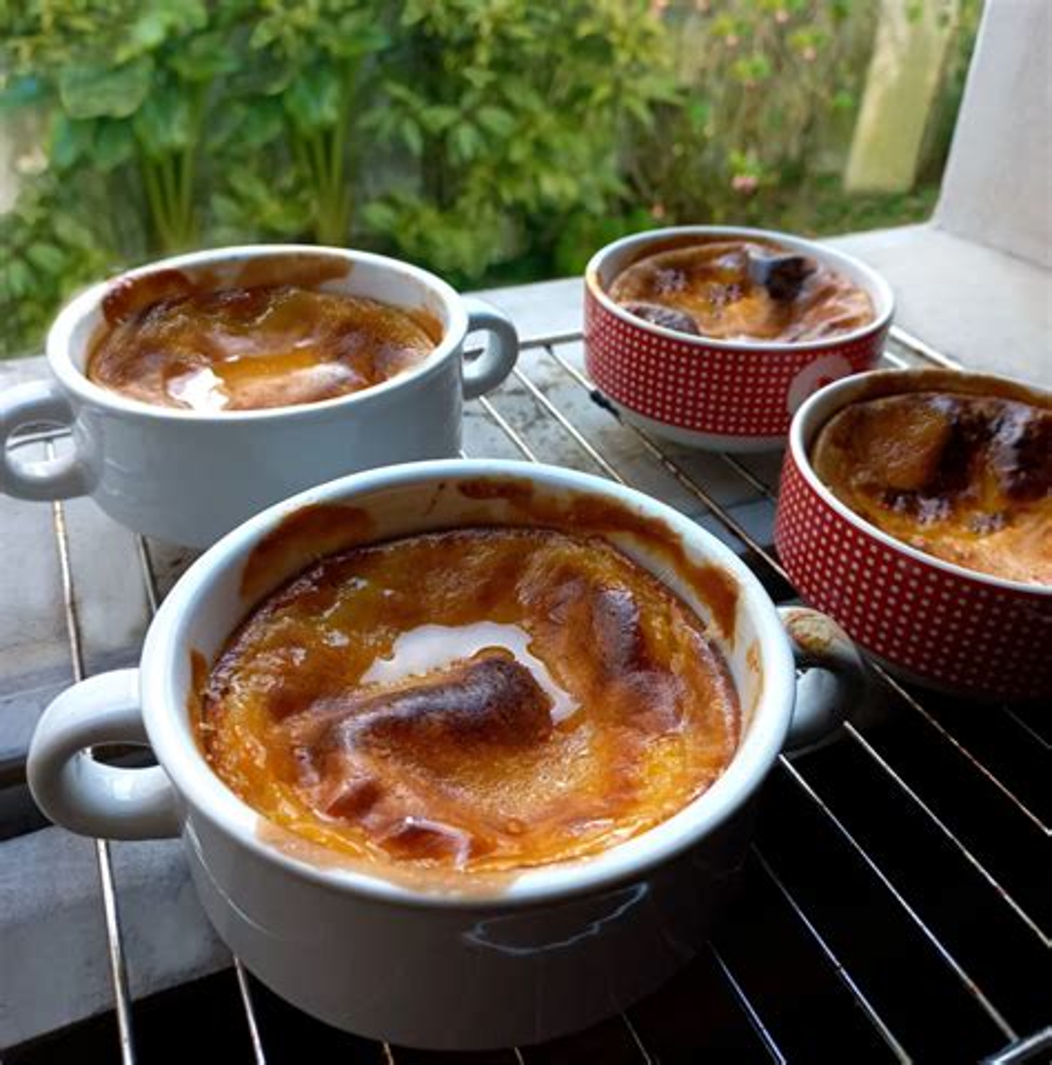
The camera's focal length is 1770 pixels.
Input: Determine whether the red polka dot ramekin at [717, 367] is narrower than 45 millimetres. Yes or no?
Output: No
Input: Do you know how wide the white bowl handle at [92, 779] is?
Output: Approx. 23 millimetres
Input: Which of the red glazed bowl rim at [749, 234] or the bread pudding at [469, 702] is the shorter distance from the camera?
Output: The bread pudding
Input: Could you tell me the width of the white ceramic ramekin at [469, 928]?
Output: Approx. 104 millimetres
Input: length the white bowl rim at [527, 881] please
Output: Approx. 115 millimetres
